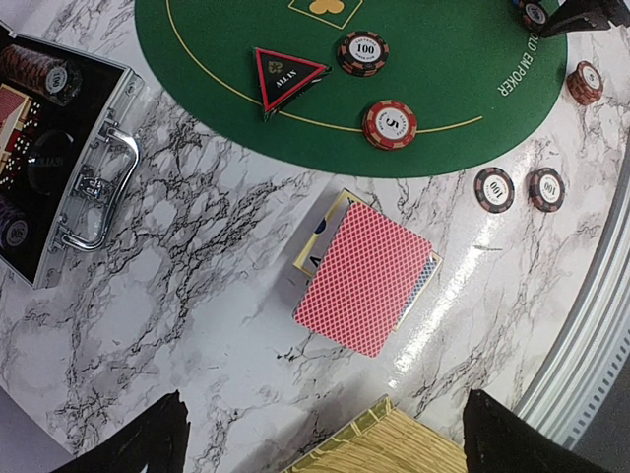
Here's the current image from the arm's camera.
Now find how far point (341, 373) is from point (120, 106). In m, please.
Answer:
0.288 m
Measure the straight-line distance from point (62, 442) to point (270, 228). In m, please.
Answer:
0.335 m
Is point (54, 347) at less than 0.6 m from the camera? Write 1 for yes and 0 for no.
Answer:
1
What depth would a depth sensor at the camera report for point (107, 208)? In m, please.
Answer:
0.236 m
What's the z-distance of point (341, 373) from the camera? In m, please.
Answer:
0.252 m
